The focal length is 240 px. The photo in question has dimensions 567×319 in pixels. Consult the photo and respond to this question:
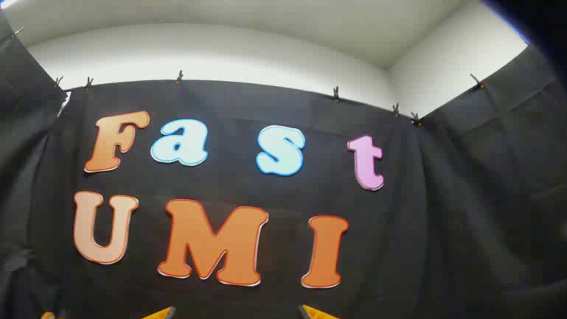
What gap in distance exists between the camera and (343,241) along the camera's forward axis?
883mm

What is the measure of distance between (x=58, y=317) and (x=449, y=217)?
1.901 meters

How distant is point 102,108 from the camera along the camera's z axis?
38.71 inches

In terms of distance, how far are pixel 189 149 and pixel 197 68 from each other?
95.1 cm

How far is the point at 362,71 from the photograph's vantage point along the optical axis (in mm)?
2090

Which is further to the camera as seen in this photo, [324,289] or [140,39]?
[140,39]

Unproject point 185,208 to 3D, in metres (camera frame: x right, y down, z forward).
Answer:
(-0.357, 0.199, 0.813)

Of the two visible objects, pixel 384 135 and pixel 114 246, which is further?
pixel 384 135

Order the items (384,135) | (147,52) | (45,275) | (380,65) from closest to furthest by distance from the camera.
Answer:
(45,275)
(384,135)
(147,52)
(380,65)

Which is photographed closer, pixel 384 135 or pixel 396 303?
pixel 396 303

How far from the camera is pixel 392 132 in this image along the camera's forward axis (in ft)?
4.065

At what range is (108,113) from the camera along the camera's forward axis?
3.204ft

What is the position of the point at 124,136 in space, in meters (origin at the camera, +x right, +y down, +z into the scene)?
(-0.699, -0.157, 0.923)

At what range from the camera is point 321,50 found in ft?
6.720

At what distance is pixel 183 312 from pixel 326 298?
1.806 ft

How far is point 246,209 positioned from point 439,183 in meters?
0.948

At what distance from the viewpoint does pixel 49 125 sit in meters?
0.841

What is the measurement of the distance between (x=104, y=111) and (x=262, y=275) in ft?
3.830

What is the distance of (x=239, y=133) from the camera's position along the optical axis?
102.9 centimetres

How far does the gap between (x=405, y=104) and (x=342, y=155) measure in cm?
144.7

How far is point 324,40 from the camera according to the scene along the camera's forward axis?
2.107 meters

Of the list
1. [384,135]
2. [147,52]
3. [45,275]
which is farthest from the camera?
[147,52]

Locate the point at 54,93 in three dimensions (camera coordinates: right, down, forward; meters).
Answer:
(-1.246, -0.560, 0.881)
